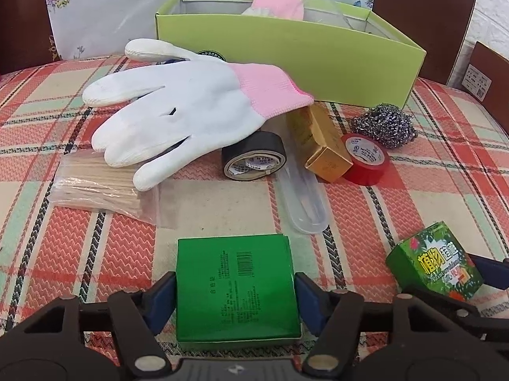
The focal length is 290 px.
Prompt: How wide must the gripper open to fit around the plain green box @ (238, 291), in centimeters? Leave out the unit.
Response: 5.6

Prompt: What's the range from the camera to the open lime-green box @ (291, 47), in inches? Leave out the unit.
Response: 9.6

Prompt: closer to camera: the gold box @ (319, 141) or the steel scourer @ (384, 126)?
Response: gold box

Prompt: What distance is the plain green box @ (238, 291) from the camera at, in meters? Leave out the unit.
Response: 0.136

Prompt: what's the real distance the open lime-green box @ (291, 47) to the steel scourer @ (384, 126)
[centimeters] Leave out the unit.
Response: 11.3

